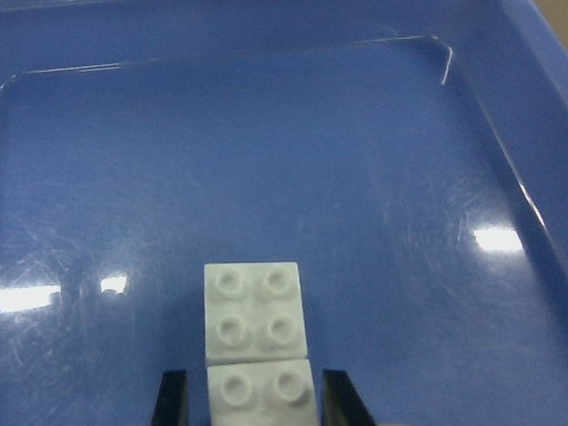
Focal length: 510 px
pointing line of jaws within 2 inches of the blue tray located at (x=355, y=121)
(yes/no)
no
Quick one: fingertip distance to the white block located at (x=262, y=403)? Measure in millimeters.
5
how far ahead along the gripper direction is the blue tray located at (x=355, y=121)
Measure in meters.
0.078
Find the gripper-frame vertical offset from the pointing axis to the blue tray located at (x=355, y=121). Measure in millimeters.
up 94
